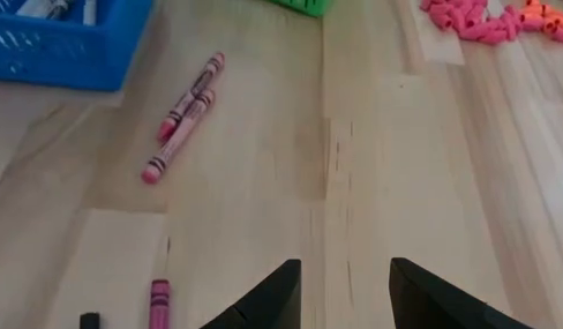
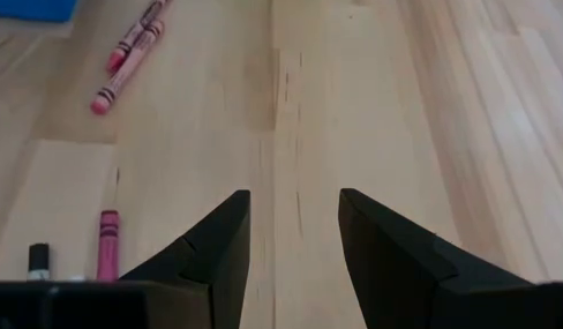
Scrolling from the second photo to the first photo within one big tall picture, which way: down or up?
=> up
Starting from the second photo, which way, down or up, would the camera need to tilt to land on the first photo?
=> up
